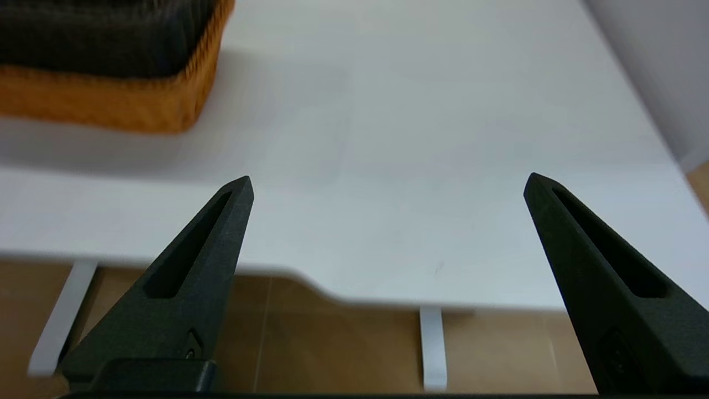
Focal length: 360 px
Depth-wise, of the orange-tan basket at (x=111, y=102) and the point at (x=479, y=22), the nearer is the orange-tan basket at (x=111, y=102).
In camera coordinates, the point at (x=174, y=126) has a depth of 35cm.
Relative to the camera, the point at (x=490, y=36) sits at a depth of 53cm.
The real-world distance between the point at (x=493, y=171) and the orange-tan basket at (x=111, y=102) is approximately 37cm.
A string stretched from the point at (x=490, y=36) to the point at (x=174, y=126) would measure 46cm.
Judging by eye, the point at (x=159, y=151) is 35cm from the camera.
From the lens, the point at (x=80, y=240) is about 29cm away.
The distance separating the point at (x=80, y=240) and the point at (x=678, y=47) is roughly 68cm.
